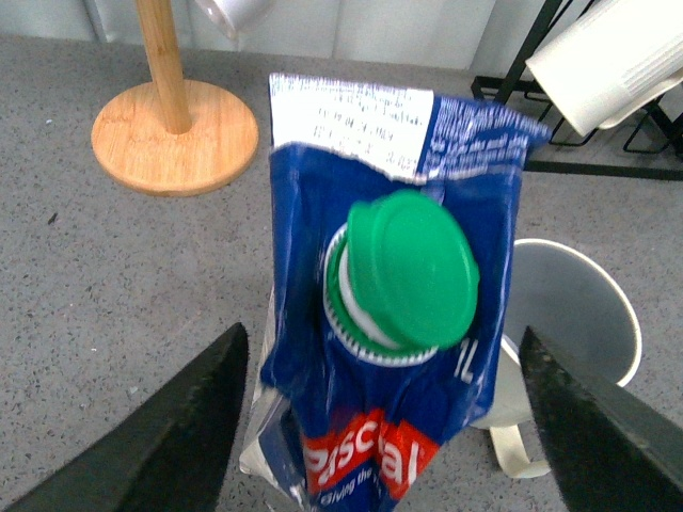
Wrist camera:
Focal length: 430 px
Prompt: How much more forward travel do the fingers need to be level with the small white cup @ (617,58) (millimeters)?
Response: ~262 millimetres

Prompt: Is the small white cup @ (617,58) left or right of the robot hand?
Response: right

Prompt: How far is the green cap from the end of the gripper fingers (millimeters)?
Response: ~33 millimetres

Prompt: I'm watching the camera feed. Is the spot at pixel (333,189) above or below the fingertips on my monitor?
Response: above

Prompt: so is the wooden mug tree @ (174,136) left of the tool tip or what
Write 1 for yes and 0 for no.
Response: 1

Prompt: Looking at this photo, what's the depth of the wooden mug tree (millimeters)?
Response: ~342 millimetres

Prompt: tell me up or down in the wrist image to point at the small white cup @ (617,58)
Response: up

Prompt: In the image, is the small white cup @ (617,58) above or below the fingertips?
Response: above

